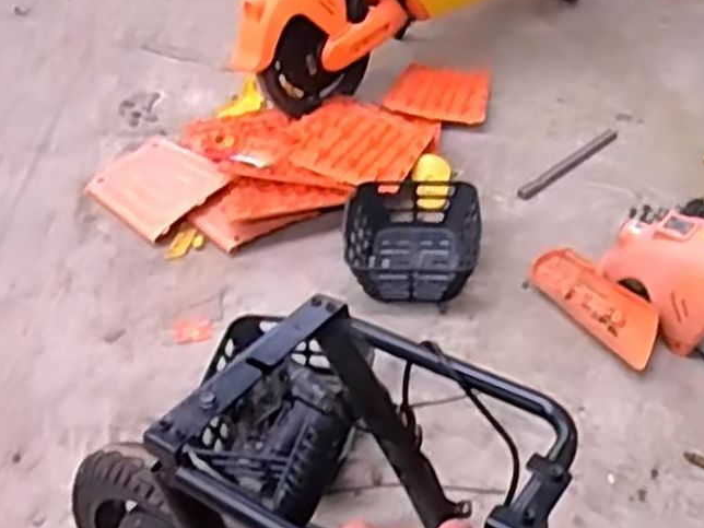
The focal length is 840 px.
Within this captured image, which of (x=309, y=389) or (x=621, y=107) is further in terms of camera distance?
(x=621, y=107)

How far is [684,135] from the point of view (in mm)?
2429

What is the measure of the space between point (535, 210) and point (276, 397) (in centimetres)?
150.4

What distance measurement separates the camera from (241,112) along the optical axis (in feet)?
8.781

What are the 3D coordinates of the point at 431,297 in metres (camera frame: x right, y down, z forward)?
(0.171, 0.073, 1.813)

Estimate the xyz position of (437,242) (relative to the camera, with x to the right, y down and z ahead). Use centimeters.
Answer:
(20.6, -5.3, 201.1)

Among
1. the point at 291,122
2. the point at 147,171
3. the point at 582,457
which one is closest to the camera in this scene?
the point at 582,457

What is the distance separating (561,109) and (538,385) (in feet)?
3.992

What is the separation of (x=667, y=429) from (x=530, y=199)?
31.86 inches

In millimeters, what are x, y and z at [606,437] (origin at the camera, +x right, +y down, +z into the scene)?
(451, 308, 1477)

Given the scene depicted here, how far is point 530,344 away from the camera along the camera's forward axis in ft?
5.675

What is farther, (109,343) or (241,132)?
(241,132)

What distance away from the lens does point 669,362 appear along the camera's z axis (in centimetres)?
164.0

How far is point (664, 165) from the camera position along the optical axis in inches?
91.43

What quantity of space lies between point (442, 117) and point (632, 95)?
60.9cm

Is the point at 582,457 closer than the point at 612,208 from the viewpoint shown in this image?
Yes

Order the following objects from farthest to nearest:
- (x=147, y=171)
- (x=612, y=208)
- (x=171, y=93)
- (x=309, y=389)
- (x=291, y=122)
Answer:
(x=171, y=93), (x=291, y=122), (x=147, y=171), (x=612, y=208), (x=309, y=389)

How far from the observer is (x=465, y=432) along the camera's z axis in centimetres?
152.2

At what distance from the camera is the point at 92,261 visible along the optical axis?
2001 mm

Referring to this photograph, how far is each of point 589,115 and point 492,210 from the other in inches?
23.47

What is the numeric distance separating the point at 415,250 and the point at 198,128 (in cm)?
88.7

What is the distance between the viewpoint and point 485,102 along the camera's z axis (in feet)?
8.431

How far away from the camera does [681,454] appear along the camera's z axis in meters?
1.451
